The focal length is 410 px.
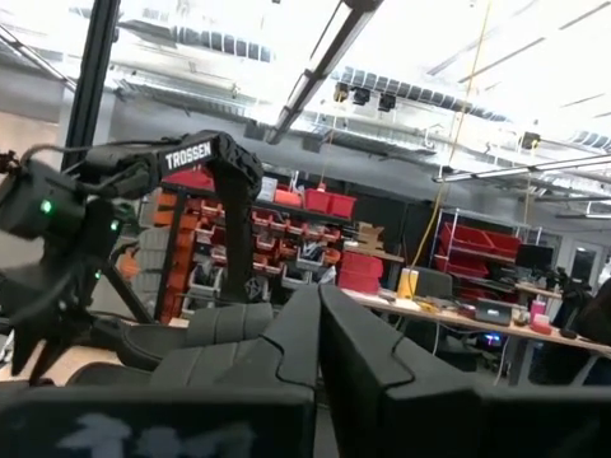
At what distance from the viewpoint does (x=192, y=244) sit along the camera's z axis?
2399mm

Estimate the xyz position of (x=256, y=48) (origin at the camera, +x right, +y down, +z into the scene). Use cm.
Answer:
(-44.6, -161.5, 366.1)

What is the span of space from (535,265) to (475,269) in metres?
0.59

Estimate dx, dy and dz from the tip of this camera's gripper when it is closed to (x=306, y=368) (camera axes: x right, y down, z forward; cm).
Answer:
(-0.2, 0.2, -4.7)

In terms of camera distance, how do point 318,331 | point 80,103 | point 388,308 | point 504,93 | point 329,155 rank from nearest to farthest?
1. point 318,331
2. point 80,103
3. point 388,308
4. point 504,93
5. point 329,155

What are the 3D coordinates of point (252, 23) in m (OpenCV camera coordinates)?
(-0.458, -1.763, 3.495)

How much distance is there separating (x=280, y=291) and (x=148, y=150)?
1.84 m

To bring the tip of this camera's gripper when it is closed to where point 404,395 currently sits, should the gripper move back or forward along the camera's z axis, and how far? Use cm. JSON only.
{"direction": "back", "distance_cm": 5.5}

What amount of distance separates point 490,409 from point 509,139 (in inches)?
204.78

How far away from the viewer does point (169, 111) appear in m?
4.63

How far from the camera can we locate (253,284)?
76.6 centimetres

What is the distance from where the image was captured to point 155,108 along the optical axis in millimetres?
4602

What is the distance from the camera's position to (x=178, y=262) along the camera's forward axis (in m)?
2.43

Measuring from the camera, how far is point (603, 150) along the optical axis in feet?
14.79

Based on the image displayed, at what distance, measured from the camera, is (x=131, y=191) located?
0.44 metres

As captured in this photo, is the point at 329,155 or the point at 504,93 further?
the point at 329,155

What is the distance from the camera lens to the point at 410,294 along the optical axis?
2635 millimetres

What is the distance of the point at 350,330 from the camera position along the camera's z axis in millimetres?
77

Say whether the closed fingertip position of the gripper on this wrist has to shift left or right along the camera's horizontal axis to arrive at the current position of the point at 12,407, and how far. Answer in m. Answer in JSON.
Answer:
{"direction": "left", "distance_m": 0.028}

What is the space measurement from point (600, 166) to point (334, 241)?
390.5 centimetres

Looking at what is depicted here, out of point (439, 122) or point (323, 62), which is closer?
point (323, 62)

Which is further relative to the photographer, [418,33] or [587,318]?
[418,33]

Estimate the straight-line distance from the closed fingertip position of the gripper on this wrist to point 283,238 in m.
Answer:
2.20

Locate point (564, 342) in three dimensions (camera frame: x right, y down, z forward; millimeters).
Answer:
(1469, 650, 2435)

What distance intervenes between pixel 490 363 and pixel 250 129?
3.39m

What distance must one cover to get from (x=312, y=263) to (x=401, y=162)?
307.0cm

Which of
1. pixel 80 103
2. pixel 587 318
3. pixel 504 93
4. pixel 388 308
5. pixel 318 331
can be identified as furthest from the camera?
pixel 504 93
